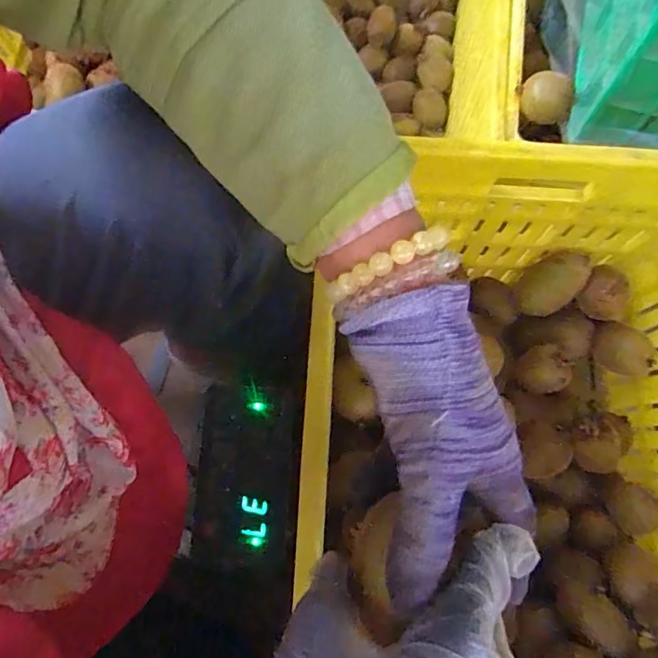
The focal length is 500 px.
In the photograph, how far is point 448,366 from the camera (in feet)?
0.652

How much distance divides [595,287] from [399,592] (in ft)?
1.323

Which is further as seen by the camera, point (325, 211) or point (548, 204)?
point (548, 204)

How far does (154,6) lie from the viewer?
0.193 meters

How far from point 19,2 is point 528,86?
0.468 meters

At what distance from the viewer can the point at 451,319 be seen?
0.666 feet

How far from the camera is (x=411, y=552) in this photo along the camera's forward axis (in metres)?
0.192

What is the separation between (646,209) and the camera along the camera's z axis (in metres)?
0.427

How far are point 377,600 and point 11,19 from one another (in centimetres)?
29.6

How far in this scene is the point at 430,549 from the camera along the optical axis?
19.1cm

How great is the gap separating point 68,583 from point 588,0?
2.206ft

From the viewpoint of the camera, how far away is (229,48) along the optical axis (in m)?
0.196

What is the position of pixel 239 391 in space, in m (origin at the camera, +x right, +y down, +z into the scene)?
(-0.109, 0.077, 0.606)

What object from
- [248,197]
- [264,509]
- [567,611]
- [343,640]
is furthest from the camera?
[264,509]

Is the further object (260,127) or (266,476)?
(266,476)

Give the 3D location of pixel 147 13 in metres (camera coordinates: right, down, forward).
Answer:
(-0.071, -0.124, 0.196)

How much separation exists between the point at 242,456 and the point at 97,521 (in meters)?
0.179

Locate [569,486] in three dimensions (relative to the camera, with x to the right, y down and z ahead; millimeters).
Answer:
(240, 156, 495)

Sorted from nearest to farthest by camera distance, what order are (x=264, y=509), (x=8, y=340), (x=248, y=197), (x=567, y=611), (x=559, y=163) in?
(x=248, y=197)
(x=8, y=340)
(x=559, y=163)
(x=567, y=611)
(x=264, y=509)

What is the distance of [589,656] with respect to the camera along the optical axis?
40.2 cm

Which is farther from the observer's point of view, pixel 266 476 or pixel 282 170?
pixel 266 476

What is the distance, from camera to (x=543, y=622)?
425 millimetres

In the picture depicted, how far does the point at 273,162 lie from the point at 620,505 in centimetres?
46.3
